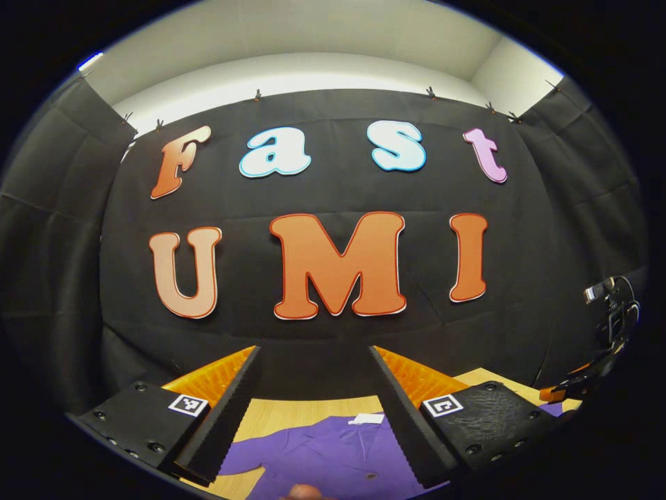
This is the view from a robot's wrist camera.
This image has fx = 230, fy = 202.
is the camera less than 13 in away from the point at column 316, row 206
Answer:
nope
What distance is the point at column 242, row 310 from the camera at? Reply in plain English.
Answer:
Close to 25.2 in.
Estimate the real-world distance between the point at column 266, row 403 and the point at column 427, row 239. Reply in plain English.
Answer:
My estimate is 35.5 in.
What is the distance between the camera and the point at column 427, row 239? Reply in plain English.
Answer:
26.8 in from the camera.
